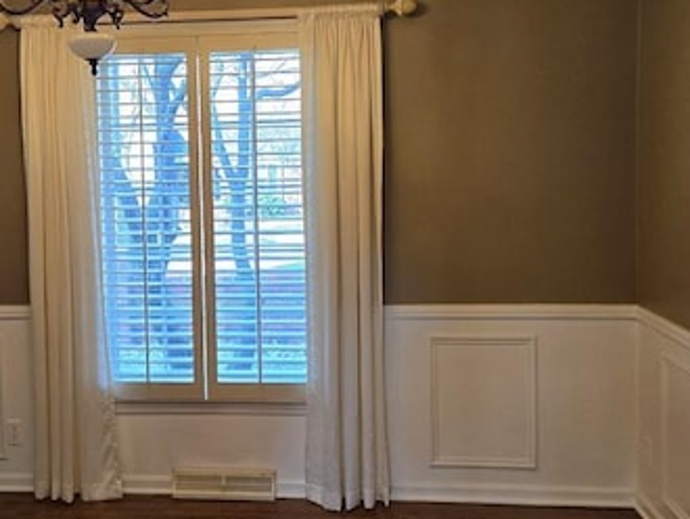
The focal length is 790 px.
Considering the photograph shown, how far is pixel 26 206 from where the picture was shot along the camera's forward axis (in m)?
3.66

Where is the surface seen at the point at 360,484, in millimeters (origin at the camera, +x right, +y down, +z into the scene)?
(61, 1025, 3703)

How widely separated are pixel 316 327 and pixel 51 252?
1.28 m

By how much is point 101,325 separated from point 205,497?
95 cm

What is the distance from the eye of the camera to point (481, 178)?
367 centimetres

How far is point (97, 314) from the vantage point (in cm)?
360

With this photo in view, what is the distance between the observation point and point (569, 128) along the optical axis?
3644 mm

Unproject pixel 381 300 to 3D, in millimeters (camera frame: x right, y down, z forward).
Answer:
(155, 181, 3635)

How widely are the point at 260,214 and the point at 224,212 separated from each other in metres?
0.17

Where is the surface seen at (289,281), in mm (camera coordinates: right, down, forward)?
(-263, 100, 3665)

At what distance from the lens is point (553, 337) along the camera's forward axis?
3.75 metres

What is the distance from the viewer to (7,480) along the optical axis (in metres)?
3.80

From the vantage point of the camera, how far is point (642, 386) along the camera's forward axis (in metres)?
3.67

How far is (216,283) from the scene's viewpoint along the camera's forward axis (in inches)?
144

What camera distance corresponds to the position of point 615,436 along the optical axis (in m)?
3.78

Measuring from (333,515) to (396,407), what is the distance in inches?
22.3

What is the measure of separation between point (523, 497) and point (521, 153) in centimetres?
157

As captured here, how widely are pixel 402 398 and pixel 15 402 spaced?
187cm
